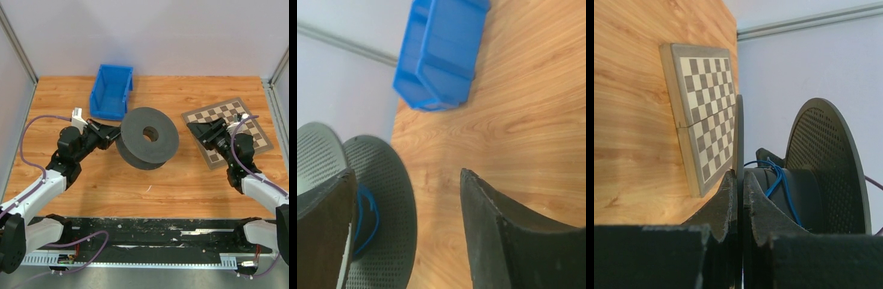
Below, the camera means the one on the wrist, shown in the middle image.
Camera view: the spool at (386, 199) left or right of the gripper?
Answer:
left
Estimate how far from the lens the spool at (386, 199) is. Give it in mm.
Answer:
234mm
